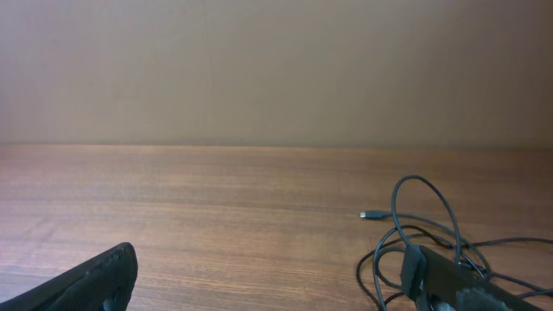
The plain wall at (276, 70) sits 58 centimeters from the camera.
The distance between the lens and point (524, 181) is 47 centimeters.
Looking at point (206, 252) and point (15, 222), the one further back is point (15, 222).
